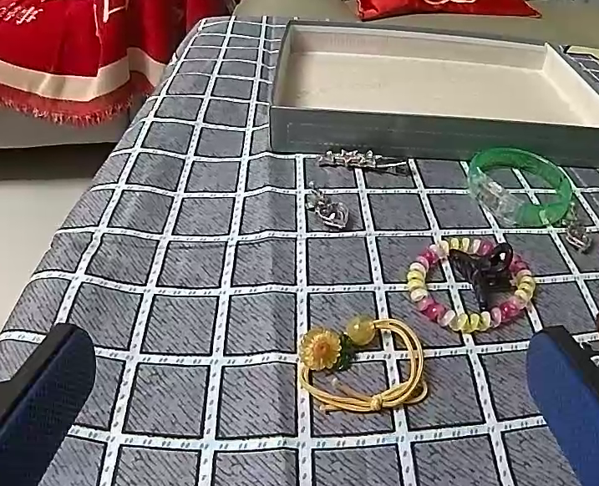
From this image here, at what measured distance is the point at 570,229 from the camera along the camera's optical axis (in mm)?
294

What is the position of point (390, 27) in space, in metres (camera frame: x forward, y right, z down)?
(0.496, 0.095, -0.222)

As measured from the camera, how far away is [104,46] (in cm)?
91.4

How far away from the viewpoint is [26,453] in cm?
7.7

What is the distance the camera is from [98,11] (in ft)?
2.936

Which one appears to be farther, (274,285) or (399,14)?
(399,14)

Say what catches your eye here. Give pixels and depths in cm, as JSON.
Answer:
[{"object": "sunflower charm", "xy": [362, 361], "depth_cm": 22.7}]

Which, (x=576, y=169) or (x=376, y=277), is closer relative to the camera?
(x=376, y=277)

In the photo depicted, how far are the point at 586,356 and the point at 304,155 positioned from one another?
0.284m

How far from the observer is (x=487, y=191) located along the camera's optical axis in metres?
0.310

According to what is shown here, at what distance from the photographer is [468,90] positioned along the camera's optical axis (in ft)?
1.465

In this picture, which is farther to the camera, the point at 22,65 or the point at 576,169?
the point at 22,65

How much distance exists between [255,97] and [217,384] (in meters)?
0.279

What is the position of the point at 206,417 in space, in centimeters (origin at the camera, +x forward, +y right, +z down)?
(20.6, -3.9, 7.4)

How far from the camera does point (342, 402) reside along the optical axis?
20.7 centimetres

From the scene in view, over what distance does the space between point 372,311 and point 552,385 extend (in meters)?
0.154

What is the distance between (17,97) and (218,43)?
0.719 meters

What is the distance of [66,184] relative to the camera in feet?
4.079
